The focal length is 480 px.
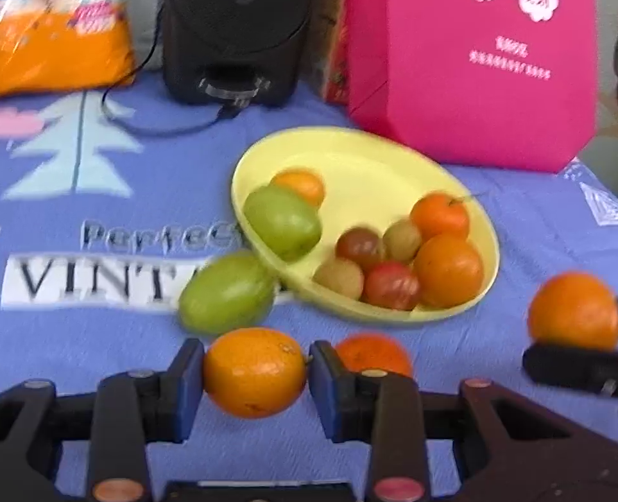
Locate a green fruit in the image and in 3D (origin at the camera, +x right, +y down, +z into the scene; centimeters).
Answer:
(281, 222), at (-1.5, -1.6, 26.1)

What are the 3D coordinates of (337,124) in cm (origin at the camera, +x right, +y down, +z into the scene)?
(2.7, -11.3, 42.2)

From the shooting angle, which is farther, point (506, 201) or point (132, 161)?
point (506, 201)

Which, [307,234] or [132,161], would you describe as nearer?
[307,234]

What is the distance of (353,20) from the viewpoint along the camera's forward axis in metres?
0.379

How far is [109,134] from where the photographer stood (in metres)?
0.338

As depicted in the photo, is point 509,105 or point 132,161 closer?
point 132,161

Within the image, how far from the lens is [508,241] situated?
35.2 cm

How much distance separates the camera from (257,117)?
1.320 feet

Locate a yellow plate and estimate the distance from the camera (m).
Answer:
(368, 171), 0.378 m

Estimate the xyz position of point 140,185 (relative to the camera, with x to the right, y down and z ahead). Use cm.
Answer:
(-11.1, -4.3, 30.2)

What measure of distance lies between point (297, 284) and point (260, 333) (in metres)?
0.108

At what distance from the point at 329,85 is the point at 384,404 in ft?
1.306

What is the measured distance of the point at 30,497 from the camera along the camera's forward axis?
0.172 ft

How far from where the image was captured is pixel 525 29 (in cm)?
40.7

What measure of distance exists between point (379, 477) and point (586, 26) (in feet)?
1.822

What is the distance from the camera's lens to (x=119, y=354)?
8.01 inches

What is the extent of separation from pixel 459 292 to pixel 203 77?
277 mm

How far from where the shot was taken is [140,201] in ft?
0.953
